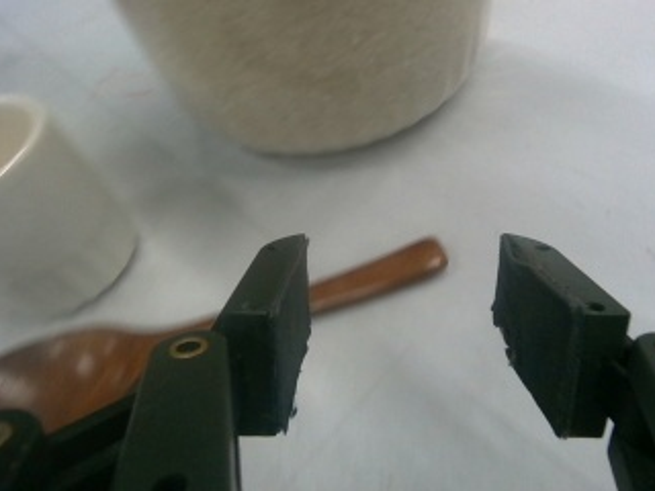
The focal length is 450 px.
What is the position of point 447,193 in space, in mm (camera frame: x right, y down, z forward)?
(54, -23, 194)

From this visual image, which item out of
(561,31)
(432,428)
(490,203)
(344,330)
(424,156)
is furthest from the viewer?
(561,31)

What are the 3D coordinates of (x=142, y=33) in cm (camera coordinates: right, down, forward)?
(-7.4, -8.6, 18.6)

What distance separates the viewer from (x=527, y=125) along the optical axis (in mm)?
209

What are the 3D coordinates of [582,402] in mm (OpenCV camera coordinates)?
(42, 26, 70)

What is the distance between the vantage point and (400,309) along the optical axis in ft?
0.545

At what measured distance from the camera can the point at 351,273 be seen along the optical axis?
0.582ft

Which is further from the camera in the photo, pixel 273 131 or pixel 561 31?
pixel 561 31

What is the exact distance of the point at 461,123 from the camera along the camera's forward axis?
8.63 inches

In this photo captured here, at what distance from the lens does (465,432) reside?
5.36 inches

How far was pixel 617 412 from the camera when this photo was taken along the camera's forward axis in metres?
0.067

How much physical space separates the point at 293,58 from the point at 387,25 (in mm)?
36

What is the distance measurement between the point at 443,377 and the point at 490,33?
0.217m

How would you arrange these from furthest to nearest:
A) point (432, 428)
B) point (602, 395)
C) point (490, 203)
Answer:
point (490, 203)
point (432, 428)
point (602, 395)

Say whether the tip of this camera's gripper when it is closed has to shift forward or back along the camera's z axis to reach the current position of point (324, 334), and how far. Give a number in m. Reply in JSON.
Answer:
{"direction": "forward", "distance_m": 0.056}

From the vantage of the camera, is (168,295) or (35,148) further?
(168,295)

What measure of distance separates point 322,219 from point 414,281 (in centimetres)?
5.3

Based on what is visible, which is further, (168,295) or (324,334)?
(168,295)

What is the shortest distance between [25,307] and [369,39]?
0.172 metres

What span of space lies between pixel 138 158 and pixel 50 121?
0.292 feet

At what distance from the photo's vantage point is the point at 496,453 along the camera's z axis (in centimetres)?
13.1

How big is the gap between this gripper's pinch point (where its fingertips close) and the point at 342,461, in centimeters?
6.9

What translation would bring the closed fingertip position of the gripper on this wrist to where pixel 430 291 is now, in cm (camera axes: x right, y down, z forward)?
(2.2, 1.1, 5.6)

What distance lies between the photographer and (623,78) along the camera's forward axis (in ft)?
0.705

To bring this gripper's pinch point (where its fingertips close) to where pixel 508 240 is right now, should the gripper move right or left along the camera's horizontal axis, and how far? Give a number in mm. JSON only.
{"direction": "right", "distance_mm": 23}

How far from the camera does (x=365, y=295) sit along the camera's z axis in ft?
0.562

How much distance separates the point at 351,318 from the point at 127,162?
6.59 inches
